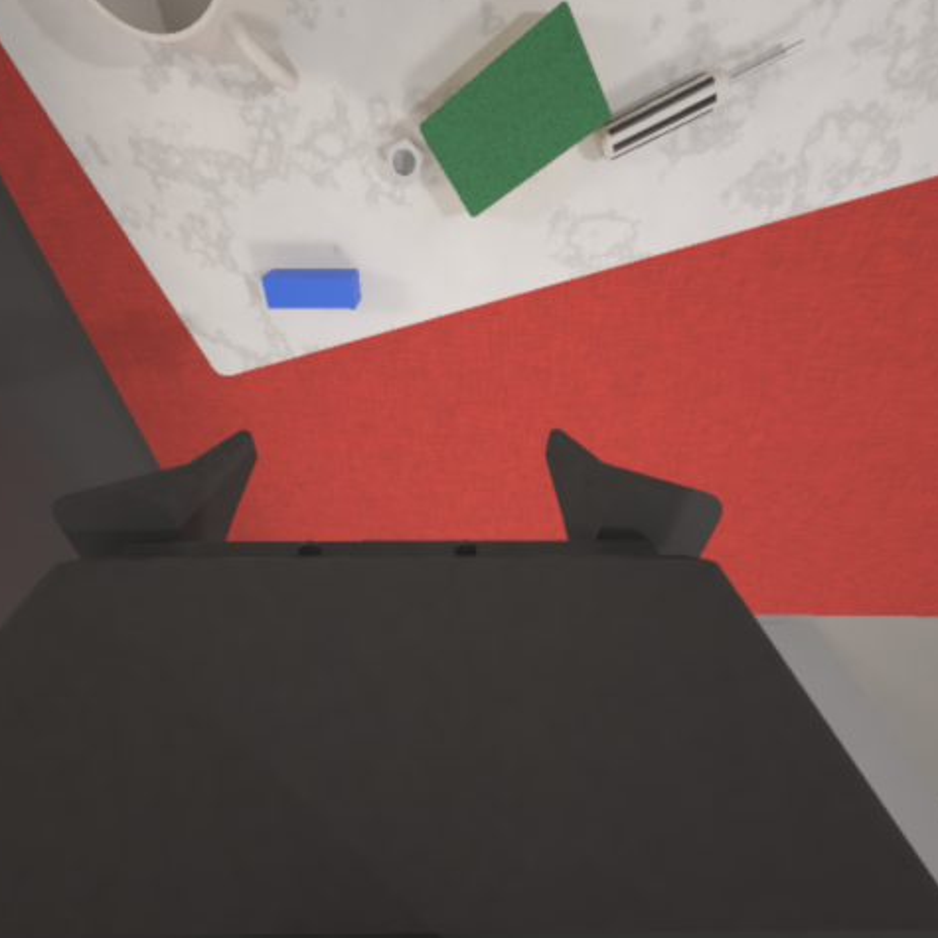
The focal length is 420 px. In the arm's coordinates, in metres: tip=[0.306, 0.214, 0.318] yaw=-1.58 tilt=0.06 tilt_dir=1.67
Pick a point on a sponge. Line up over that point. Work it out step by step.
Sponge: pixel (518, 113)
Going straight down, the gripper lands at: (434, 255)
Offset right in the picture ≈ 0.055 m
Offset up in the picture ≈ 0.097 m
Picture right, in the arm's axes = (cos(yaw), sin(yaw)) = (cos(-1.58), sin(-1.58)) = (-0.009, -1.000)
Picture up, in the arm's axes = (-sin(yaw), cos(yaw)) = (1.000, -0.009)
Move = offset right × picture right + offset up × picture up = 0.055 × (-0.009, -1.000) + 0.097 × (1.000, -0.009) = (0.097, -0.056) m
Goal = tip + move = (0.306, 0.214) + (0.097, -0.056) = (0.403, 0.158) m
Distance to move = √(0.097² + (-0.056)²) = 0.112 m
Lined up before moving (within 0.02 m)? 0.112 ≥ 0.02, so no
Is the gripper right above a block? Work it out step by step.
Block: pixel (312, 289)
Going straight down, the gripper lands at: (434, 255)
Offset right in the picture ≈ -0.099 m
Offset up in the picture ≈ -0.021 m
Picture right, in the arm's axes = (cos(yaw), sin(yaw)) = (cos(-1.58), sin(-1.58)) = (-0.009, -1.000)
Picture up, in the arm's axes = (-sin(yaw), cos(yaw)) = (1.000, -0.009)
Move = offset right × picture right + offset up × picture up = -0.099 × (-0.009, -1.000) + (-0.021) × (1.000, -0.009) = (-0.020, 0.099) m
Goal = tip + move = (0.306, 0.214) + (-0.020, 0.099) = (0.286, 0.313) m
Distance to move = √((-0.020)² + 0.099²) = 0.101 m
Lined up (within 0.02 m)? 0.101 ≥ 0.02, so no
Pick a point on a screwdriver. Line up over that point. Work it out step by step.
Screwdriver: pixel (674, 107)
Going straight down, the gripper lands at: (434, 255)
Offset right in the picture ≈ 0.155 m
Offset up in the picture ≈ 0.099 m
Picture right, in the arm's axes = (cos(yaw), sin(yaw)) = (cos(-1.58), sin(-1.58)) = (-0.009, -1.000)
Picture up, in the arm's axes = (-sin(yaw), cos(yaw)) = (1.000, -0.009)
Move = offset right × picture right + offset up × picture up = 0.155 × (-0.009, -1.000) + 0.099 × (1.000, -0.009) = (0.098, -0.156) m
Goal = tip + move = (0.306, 0.214) + (0.098, -0.156) = (0.404, 0.058) m
Distance to move = √(0.098² + (-0.156)²) = 0.184 m
Lined up before moving (within 0.02 m)? 0.184 ≥ 0.02, so no
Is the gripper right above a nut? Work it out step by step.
Nut: pixel (391, 160)
Going straight down, the gripper lands at: (434, 255)
Offset right in the picture ≈ -0.031 m
Offset up in the picture ≈ 0.069 m
Picture right, in the arm's axes = (cos(yaw), sin(yaw)) = (cos(-1.58), sin(-1.58)) = (-0.009, -1.000)
Picture up, in the arm's axes = (-sin(yaw), cos(yaw)) = (1.000, -0.009)
Move = offset right × picture right + offset up × picture up = -0.031 × (-0.009, -1.000) + 0.069 × (1.000, -0.009) = (0.069, 0.030) m
Goal = tip + move = (0.306, 0.214) + (0.069, 0.030) = (0.375, 0.244) m
Distance to move = √(0.069² + 0.030²) = 0.075 m
Lined up (within 0.02 m)? 0.075 ≥ 0.02, so no
